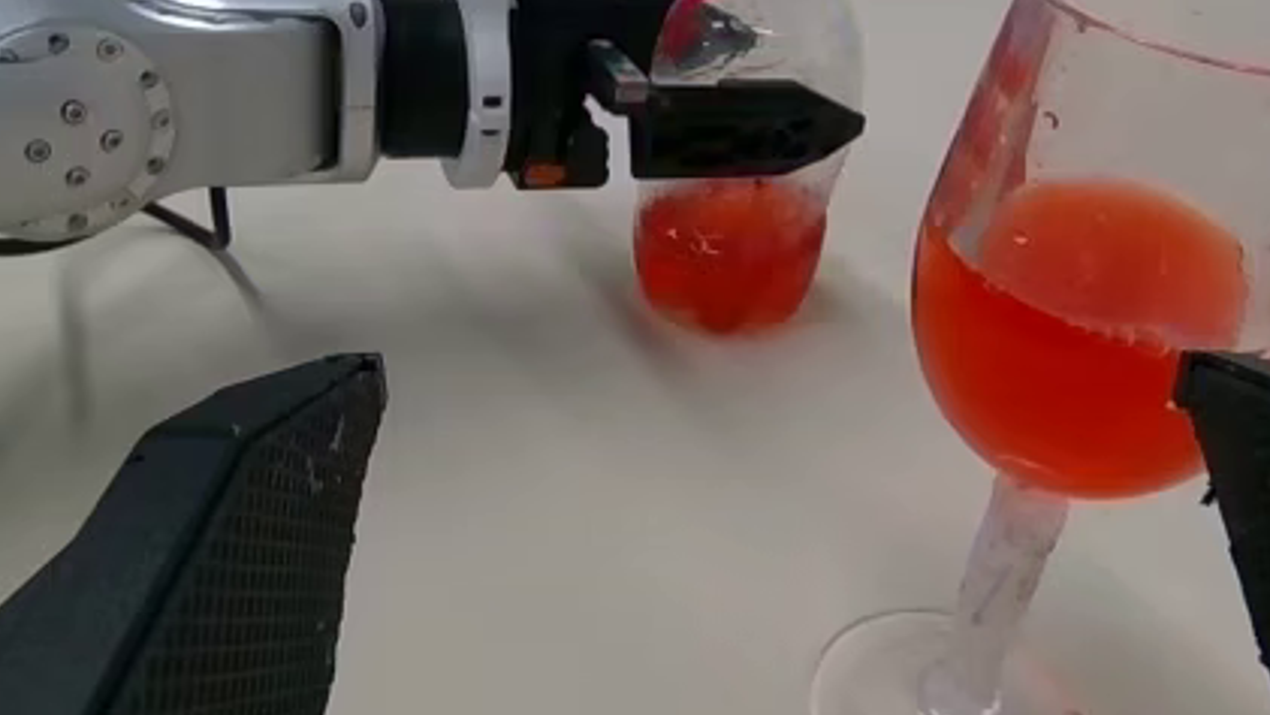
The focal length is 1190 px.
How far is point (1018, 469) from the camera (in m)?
0.212
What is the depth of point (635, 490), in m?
0.328
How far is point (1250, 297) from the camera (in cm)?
18.3
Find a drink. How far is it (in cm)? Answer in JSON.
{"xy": [1048, 348], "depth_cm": 19.2}
